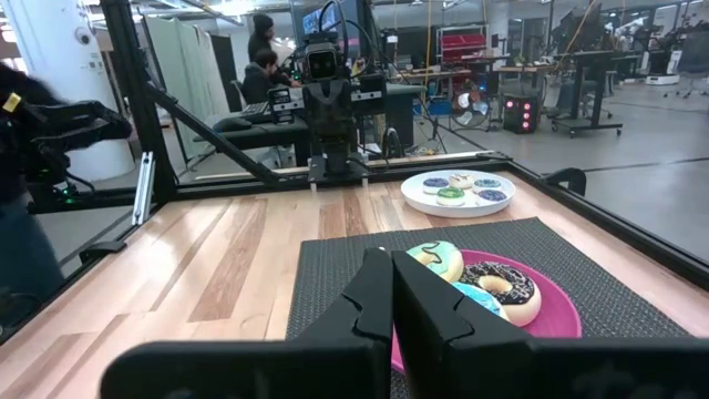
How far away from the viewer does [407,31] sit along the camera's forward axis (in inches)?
133.65

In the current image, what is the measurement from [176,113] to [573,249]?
2.326 feet

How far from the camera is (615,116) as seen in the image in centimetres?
411.0

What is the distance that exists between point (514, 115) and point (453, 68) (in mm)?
839

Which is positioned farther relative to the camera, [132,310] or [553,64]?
[553,64]

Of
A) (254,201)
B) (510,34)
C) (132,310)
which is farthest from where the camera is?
(510,34)

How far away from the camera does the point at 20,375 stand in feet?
1.07

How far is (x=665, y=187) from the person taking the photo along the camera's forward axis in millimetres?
2508

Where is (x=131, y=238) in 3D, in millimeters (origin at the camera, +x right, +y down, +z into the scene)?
(-367, 60, 586)

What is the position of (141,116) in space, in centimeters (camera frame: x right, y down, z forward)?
(-41.0, -16.3, 68.4)

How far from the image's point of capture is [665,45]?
3.57 meters

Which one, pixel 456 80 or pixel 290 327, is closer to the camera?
pixel 290 327

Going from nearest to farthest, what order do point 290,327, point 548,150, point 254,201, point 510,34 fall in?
point 290,327
point 254,201
point 548,150
point 510,34

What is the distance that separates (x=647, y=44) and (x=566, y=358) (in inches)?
190.23

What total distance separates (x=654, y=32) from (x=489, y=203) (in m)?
4.38

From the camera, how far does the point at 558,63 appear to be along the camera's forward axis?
364.4 centimetres

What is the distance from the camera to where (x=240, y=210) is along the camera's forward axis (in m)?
0.68

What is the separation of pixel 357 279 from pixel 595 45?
452.5 cm

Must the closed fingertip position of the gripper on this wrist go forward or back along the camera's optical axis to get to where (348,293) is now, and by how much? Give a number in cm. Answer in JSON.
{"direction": "back", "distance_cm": 3.1}

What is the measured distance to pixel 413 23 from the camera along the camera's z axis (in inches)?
133.36

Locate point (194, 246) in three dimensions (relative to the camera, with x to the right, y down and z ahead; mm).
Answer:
(-244, 67, 543)

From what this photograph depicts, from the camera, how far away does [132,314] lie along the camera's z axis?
15.66 inches

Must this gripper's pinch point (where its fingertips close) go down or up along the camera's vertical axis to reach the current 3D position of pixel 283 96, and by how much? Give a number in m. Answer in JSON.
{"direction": "up", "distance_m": 0.191}

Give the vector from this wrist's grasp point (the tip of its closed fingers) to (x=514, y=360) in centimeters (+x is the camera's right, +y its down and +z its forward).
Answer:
(0.7, -0.1, -7.0)

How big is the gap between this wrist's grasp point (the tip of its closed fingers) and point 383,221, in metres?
0.47

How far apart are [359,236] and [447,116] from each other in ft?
11.49
